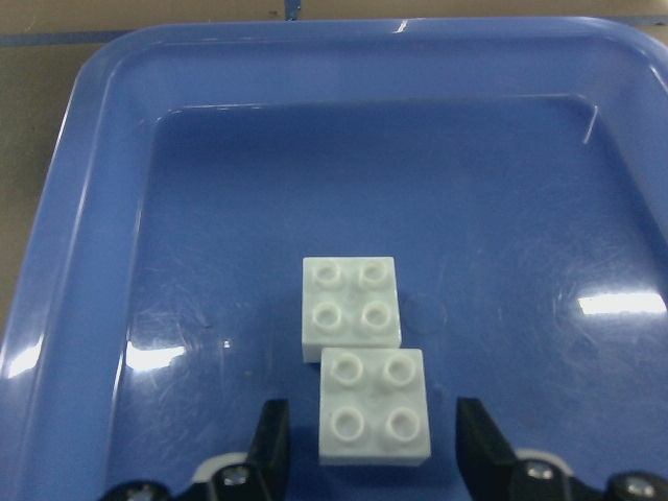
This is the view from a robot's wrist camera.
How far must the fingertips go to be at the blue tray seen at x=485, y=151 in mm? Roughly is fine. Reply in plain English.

The distance from the fingertips to the blue tray seen at x=485, y=151 is 135 mm.

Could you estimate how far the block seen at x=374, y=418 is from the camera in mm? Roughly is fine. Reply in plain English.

The camera is separated from the block seen at x=374, y=418 by 139 mm.

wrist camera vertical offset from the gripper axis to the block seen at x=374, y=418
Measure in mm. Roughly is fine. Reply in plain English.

Relative to where the jaws point in the wrist view, the block seen at x=374, y=418 is 13 mm up.

